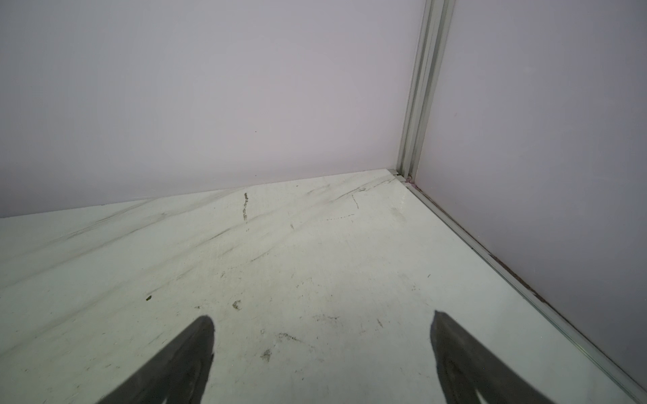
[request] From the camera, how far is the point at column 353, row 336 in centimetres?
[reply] 19.9
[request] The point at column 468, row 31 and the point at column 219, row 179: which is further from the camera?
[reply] point at column 219, row 179
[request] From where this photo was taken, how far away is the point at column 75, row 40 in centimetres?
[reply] 28.1
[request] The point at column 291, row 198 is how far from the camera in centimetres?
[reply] 37.2
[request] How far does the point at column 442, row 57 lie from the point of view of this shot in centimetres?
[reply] 37.7
